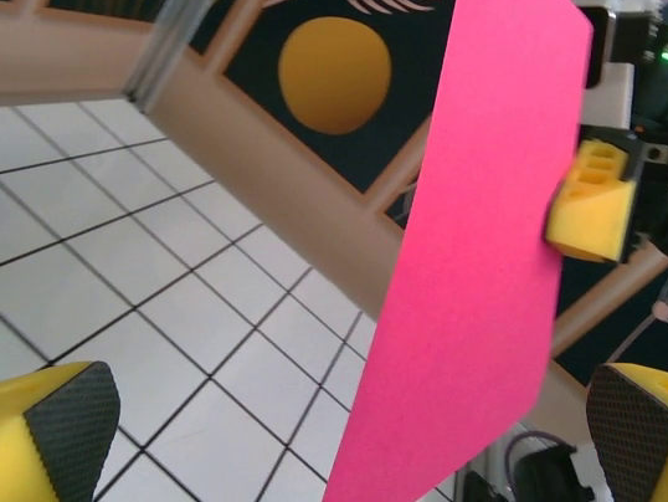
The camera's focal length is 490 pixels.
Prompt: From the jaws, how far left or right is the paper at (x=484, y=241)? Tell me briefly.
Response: Estimate: 1.8 inches to the right.

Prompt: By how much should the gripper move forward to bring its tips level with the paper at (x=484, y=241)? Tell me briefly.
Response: Around 3.1 inches to go.

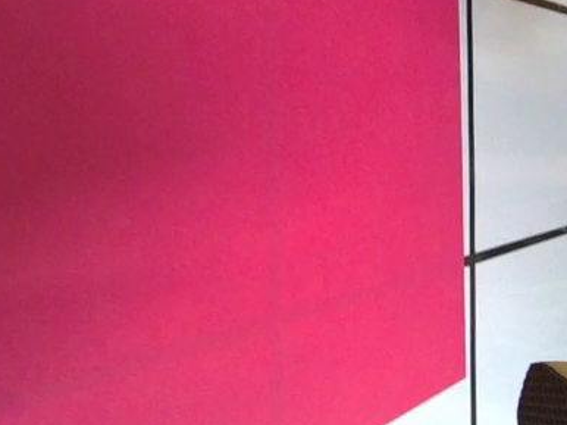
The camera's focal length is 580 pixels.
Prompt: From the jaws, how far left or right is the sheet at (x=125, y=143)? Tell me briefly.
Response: Estimate: 1.0 inches to the left.

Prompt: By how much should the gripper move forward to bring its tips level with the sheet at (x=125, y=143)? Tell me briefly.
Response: Around 1.6 inches to go.

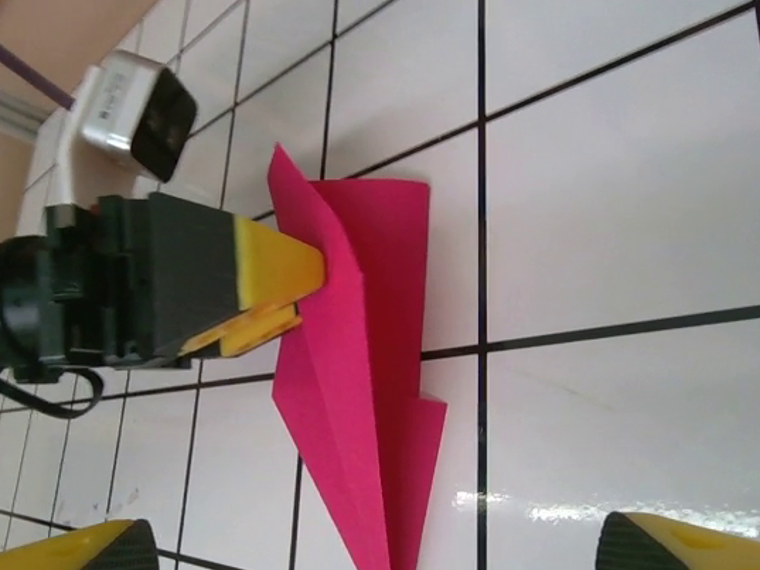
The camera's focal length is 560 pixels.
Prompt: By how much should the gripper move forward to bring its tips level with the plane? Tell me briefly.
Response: Around 4.6 inches to go.

